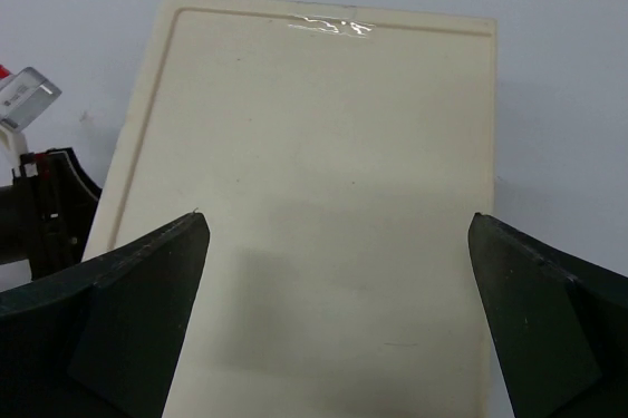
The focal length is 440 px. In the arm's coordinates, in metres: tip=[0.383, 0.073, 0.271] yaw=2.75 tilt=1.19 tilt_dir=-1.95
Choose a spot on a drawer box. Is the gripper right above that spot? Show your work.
Drawer box: at (317, 207)
Spot straight below the gripper: (338, 239)
Gap right in the image ≈ -0.010 m
Gap up in the image ≈ 0.014 m
Image right, in the arm's axes = (cos(yaw), sin(yaw)) = (cos(2.75), sin(2.75)) = (-0.924, 0.382)
Image up, in the arm's axes = (-sin(yaw), cos(yaw)) = (-0.382, -0.924)
Move = gap right * image right + gap up * image up = -0.010 * (-0.924, 0.382) + 0.014 * (-0.382, -0.924) = (0.004, -0.017) m
Target = tip + move = (0.383, 0.073) + (0.004, -0.017) = (0.387, 0.056) m
Distance to move = sqrt(0.004^2 + (-0.017)^2) = 0.017 m
Lined up (within 0.02 m)? 0.017 < 0.02, so yes
